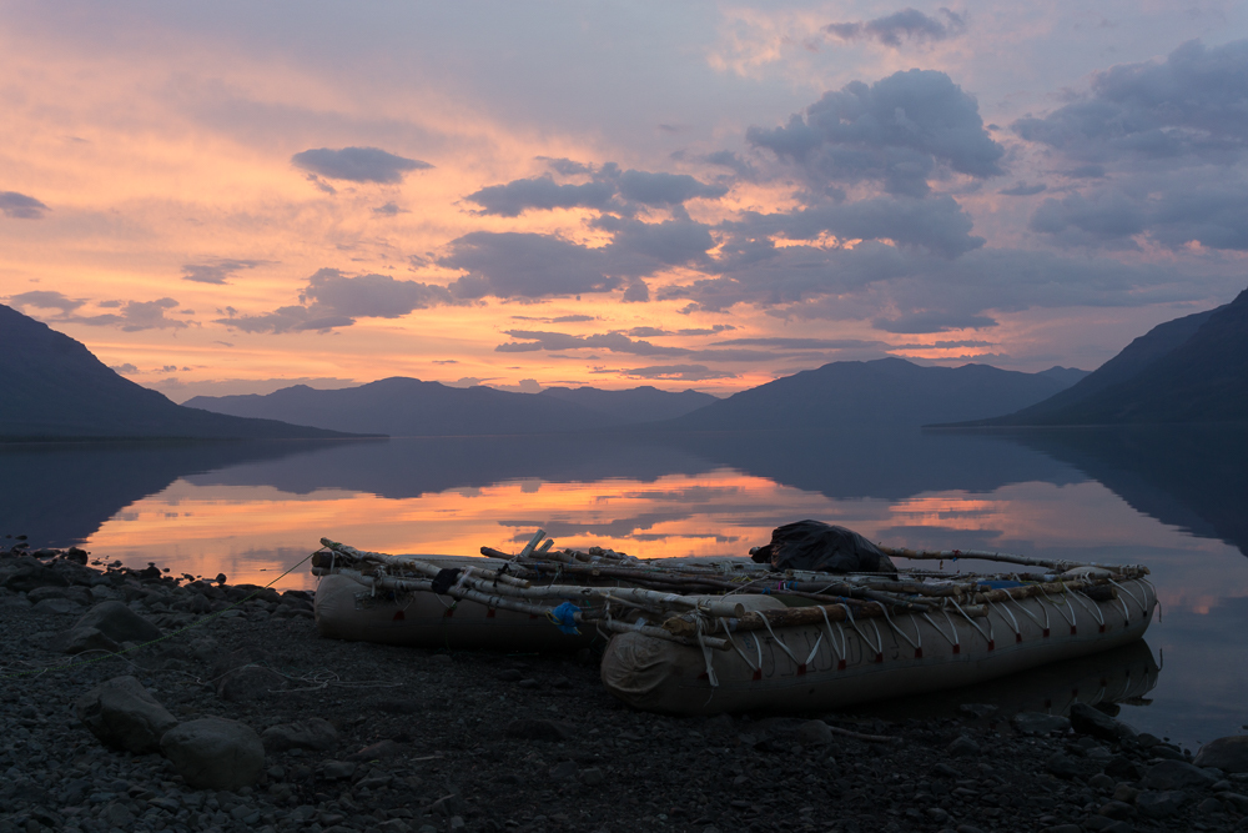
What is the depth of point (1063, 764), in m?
7.090
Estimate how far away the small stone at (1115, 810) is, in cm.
605.5
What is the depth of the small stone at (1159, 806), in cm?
615.8
